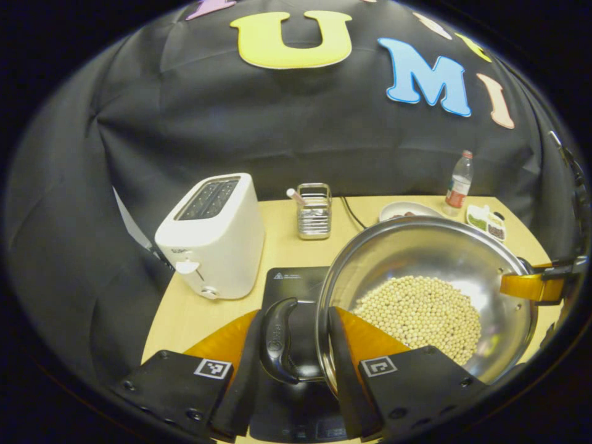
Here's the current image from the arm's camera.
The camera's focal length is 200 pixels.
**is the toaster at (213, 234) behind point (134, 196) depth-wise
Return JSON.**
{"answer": false}

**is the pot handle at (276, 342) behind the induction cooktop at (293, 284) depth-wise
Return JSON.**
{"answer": false}

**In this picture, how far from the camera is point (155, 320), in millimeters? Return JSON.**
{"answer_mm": 276}

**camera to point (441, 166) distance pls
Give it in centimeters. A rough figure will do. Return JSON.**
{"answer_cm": 54}

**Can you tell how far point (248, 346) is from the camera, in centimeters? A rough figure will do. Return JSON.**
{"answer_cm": 9}

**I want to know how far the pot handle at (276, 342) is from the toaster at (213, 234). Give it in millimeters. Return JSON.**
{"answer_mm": 189}

